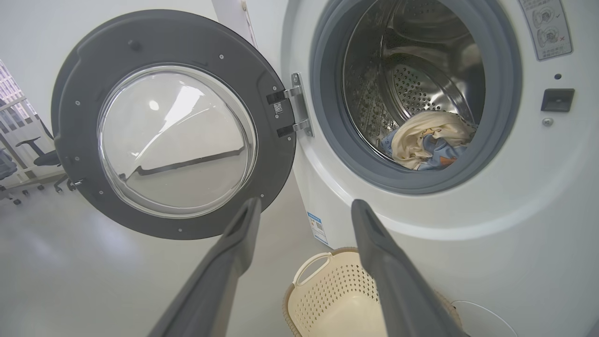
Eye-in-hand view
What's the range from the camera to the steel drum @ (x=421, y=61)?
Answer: 622 millimetres.
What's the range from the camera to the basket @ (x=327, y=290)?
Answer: 566 millimetres.
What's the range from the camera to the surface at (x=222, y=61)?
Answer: 428 millimetres.
